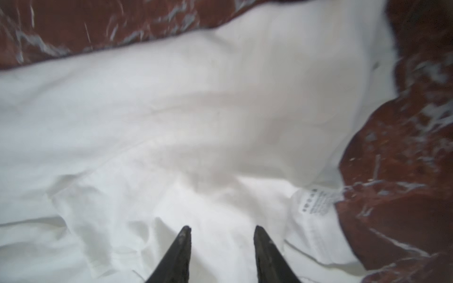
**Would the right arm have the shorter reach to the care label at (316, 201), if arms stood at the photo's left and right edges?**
Yes.

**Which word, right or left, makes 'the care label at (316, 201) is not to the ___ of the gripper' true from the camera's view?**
Left.

